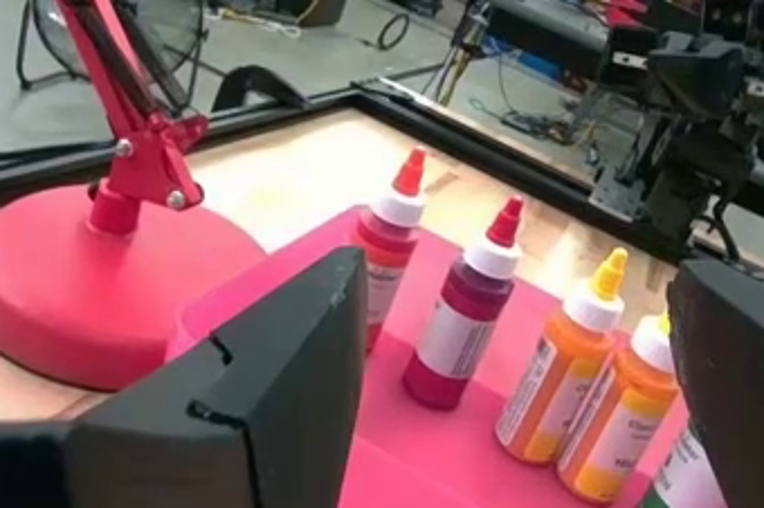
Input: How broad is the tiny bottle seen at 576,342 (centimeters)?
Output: The tiny bottle seen at 576,342 is roughly 3.4 cm across.
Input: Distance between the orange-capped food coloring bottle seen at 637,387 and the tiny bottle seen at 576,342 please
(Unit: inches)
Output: The direct distance between the orange-capped food coloring bottle seen at 637,387 and the tiny bottle seen at 576,342 works out to 1.4 in.
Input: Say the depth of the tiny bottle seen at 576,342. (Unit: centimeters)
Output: Looking through the camera, the tiny bottle seen at 576,342 is about 36.3 cm away.
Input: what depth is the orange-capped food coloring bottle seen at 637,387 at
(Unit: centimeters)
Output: From the lens, the orange-capped food coloring bottle seen at 637,387 is about 35.3 cm away.
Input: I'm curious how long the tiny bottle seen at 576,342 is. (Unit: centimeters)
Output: The maximum extent of the tiny bottle seen at 576,342 is roughly 12.5 cm.
